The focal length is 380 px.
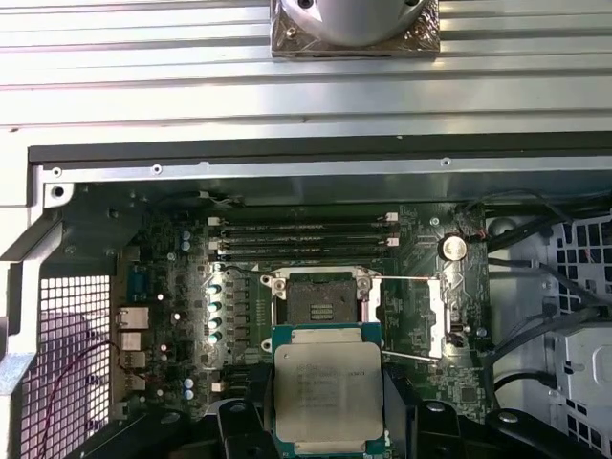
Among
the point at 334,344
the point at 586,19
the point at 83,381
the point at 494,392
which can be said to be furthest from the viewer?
the point at 586,19

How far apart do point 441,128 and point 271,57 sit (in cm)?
17.4

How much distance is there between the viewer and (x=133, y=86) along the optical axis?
361 millimetres

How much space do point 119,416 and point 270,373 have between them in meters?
0.215

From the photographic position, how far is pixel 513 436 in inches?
3.85

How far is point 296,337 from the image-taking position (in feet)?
0.511

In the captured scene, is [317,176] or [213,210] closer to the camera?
[317,176]

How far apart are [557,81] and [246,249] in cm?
32.9

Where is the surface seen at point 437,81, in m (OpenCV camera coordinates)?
(0.126, -0.143, 0.355)

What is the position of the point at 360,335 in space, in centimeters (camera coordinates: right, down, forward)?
(2.3, 4.2, 15.7)

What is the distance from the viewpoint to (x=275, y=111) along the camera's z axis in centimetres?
35.7

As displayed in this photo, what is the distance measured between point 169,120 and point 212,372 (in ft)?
0.762

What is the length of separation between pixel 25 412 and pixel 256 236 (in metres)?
0.191

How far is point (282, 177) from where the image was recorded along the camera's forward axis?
185mm

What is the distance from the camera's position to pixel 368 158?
180 mm

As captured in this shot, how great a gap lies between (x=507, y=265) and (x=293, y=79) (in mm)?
259

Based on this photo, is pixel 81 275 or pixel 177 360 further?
pixel 177 360

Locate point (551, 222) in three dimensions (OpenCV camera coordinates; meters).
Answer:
(0.214, -0.010, 0.324)

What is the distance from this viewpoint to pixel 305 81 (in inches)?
14.12

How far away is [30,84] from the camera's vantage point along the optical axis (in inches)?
14.25

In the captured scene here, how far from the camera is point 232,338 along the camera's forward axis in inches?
12.68

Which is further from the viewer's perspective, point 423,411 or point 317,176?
point 317,176

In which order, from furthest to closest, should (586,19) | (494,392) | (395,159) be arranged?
(586,19) → (494,392) → (395,159)
